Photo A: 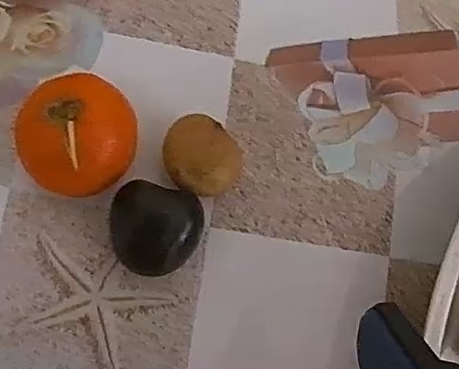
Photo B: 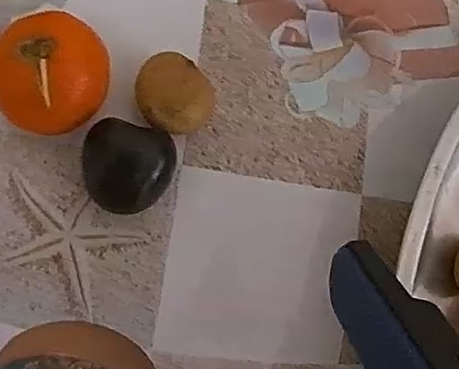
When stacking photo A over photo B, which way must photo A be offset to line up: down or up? up
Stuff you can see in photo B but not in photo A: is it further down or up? down
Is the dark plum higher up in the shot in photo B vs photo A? yes
